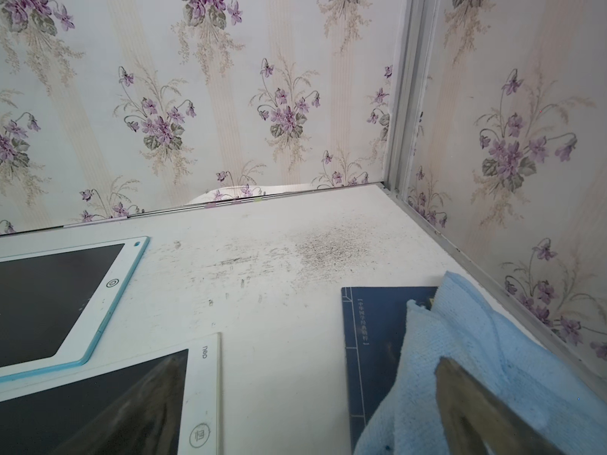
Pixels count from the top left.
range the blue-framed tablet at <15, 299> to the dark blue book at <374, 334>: 400 millimeters
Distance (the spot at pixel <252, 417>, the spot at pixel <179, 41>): 502 millimeters
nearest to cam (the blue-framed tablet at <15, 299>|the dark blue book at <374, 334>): the dark blue book
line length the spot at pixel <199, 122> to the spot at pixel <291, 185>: 216 millimeters
